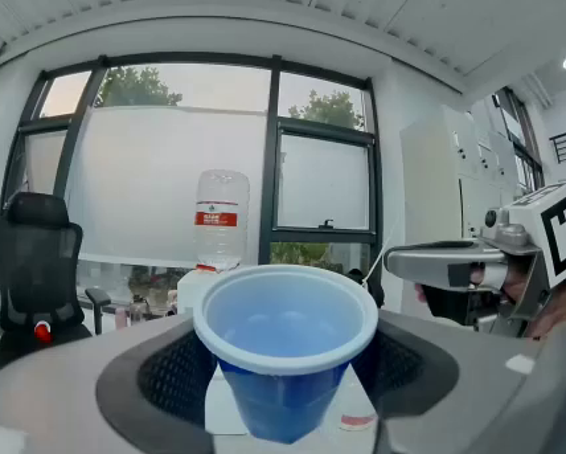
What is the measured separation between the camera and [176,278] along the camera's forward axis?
1.309 metres

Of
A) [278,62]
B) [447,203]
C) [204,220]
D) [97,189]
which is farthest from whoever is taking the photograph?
[278,62]

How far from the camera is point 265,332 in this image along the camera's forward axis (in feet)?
0.315

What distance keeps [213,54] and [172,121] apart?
727 mm

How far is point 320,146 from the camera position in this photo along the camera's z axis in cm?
146.5

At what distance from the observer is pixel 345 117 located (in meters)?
1.584

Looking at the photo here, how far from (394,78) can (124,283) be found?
2.694m

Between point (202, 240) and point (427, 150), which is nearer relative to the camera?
point (202, 240)

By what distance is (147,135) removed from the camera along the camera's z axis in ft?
4.086

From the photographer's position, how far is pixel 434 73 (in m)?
1.379

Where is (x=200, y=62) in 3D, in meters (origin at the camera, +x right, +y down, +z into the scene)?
(-0.707, -1.402, 1.328)

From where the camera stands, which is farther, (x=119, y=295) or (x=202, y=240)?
(x=119, y=295)

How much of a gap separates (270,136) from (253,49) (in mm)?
866

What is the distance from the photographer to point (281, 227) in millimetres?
1360

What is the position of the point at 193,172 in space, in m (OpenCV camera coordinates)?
(-0.634, -0.384, 1.314)

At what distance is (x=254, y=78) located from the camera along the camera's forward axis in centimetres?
142.0

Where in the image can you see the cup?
(283, 339)

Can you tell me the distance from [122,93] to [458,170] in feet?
8.114
